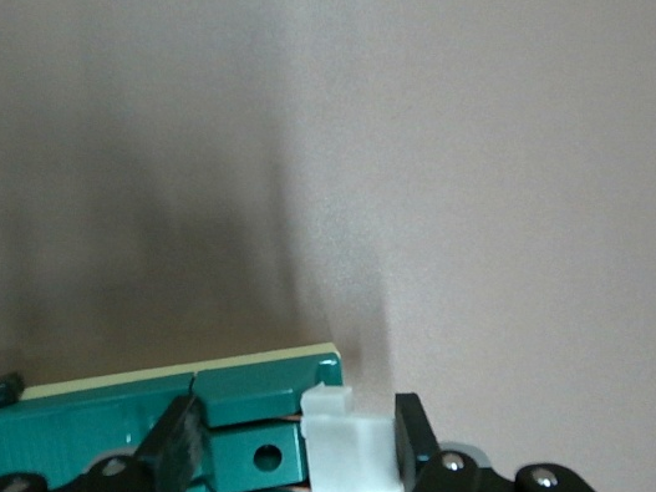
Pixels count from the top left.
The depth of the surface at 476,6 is 19.9 centimeters.
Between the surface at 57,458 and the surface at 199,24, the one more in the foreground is the surface at 57,458.
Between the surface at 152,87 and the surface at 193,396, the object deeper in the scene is the surface at 152,87.
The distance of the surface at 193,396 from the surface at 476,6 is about 18.6 centimeters.
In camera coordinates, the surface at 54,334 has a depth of 18.1 centimeters.
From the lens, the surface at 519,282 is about 20.6 centimeters away.
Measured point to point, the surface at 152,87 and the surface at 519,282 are 16.9 centimeters apart.
